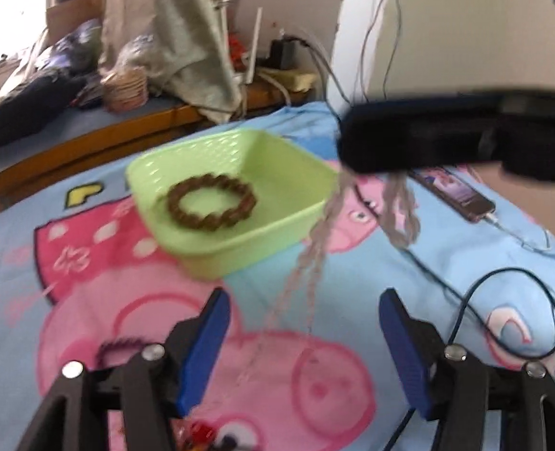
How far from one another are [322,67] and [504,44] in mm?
379

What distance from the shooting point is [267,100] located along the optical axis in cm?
54.1

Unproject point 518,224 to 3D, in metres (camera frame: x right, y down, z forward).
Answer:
(0.342, -0.001, 0.315)

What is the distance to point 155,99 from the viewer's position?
1.543ft

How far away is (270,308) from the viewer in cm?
21.3

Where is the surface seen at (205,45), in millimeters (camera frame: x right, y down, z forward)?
(-122, -288, 399)

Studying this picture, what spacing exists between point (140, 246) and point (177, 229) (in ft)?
0.13

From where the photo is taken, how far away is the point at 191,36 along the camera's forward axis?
39.2 centimetres

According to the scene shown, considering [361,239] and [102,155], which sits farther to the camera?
[102,155]

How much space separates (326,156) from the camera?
16.01 inches

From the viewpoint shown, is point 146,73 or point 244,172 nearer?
point 244,172

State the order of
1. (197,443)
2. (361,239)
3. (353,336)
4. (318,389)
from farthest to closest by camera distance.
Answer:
(361,239) > (353,336) > (318,389) > (197,443)

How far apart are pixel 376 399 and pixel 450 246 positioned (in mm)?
190

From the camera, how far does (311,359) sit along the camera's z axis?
182 mm

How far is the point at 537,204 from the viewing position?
0.41m

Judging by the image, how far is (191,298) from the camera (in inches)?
8.46

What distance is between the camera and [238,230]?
27.0 centimetres

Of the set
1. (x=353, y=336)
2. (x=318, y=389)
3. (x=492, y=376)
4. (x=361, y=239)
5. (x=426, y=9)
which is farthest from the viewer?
(x=426, y=9)

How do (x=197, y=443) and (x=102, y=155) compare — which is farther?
(x=102, y=155)

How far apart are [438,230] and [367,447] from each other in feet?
0.79

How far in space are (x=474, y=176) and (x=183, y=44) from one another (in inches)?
21.13

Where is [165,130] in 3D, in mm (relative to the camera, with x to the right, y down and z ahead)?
(-188, -157, 449)

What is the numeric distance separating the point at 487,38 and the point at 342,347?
594 mm
